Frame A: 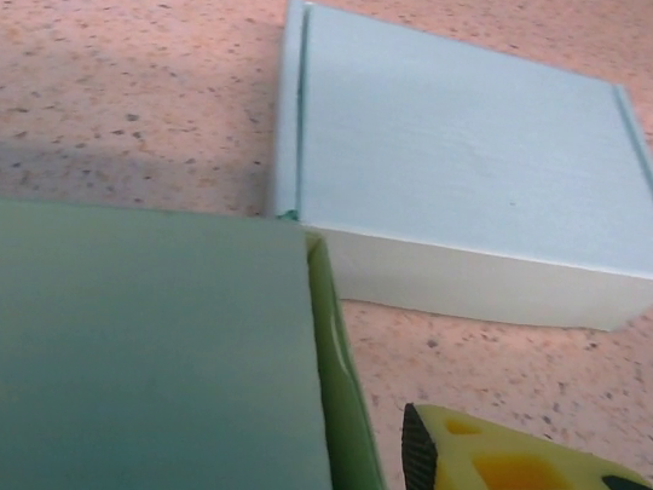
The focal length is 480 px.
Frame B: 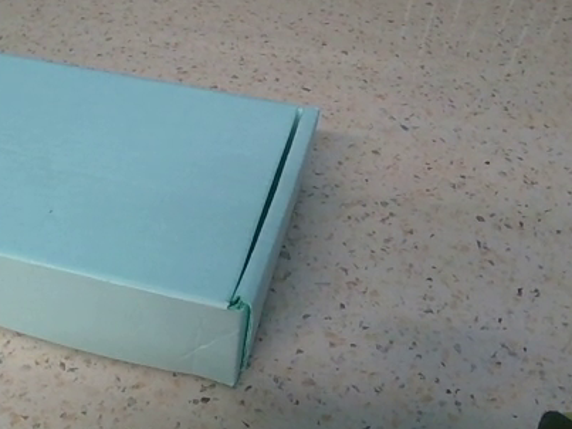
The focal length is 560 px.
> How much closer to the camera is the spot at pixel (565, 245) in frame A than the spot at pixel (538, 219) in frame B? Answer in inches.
3.8 inches.
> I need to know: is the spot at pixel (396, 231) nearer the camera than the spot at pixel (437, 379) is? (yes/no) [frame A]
Yes.
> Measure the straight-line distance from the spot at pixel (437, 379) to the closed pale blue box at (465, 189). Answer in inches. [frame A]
2.7 inches.
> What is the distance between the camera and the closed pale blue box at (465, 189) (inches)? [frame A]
6.2 inches.
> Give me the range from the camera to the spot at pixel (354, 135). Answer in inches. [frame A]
6.1 inches.
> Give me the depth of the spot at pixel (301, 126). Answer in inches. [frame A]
6.0 inches.
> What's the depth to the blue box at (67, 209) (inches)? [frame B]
7.1 inches.
